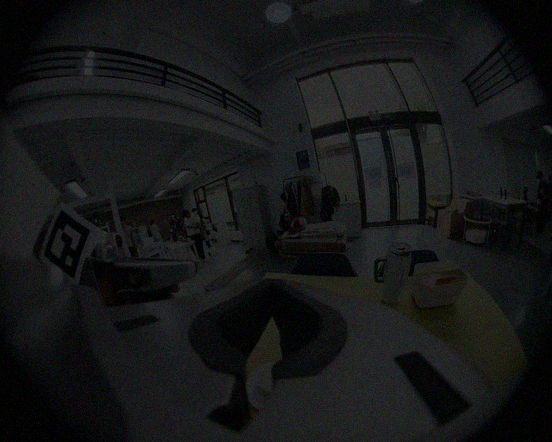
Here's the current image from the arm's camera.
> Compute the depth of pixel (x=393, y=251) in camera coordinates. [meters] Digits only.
0.4
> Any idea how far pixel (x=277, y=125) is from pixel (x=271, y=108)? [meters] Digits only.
0.6
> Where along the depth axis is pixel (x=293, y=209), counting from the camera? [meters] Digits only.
2.9
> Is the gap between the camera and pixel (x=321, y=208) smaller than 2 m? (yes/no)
No.
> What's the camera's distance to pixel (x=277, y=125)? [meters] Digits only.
3.1
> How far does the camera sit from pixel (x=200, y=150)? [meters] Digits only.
2.7
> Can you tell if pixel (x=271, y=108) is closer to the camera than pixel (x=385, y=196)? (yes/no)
No.
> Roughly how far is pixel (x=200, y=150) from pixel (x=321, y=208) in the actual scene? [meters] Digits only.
3.2
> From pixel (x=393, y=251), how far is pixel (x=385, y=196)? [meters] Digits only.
3.2
